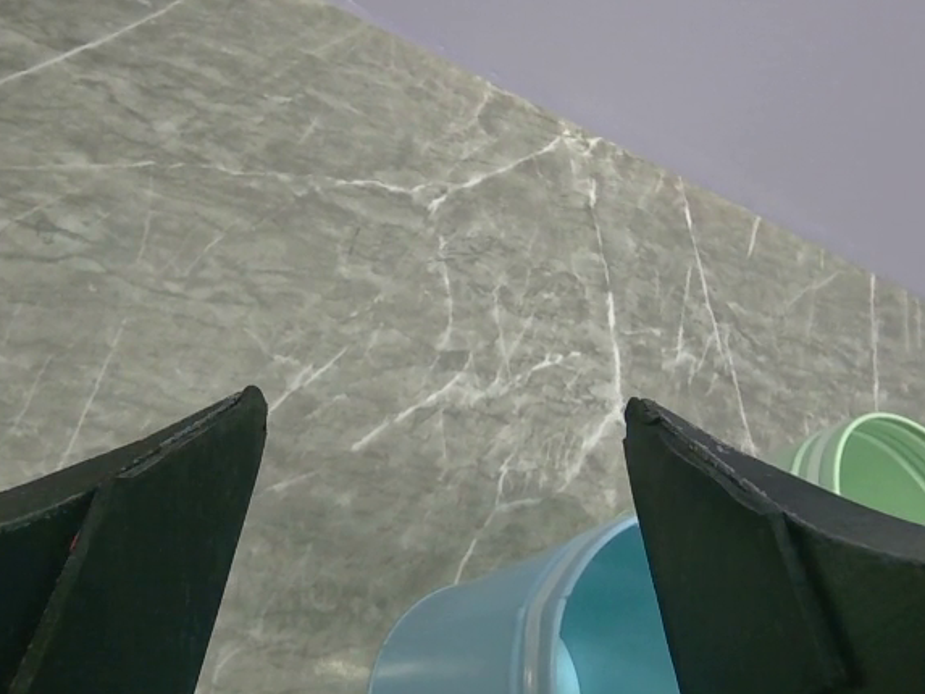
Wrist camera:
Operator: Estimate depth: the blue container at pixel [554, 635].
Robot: I'd estimate 0.16 meters.
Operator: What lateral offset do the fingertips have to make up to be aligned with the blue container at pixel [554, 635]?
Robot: Looks like 0.03 meters right.
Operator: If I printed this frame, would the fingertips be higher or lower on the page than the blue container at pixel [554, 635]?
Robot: The fingertips are higher in the frame.
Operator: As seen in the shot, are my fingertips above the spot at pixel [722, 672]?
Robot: Yes.
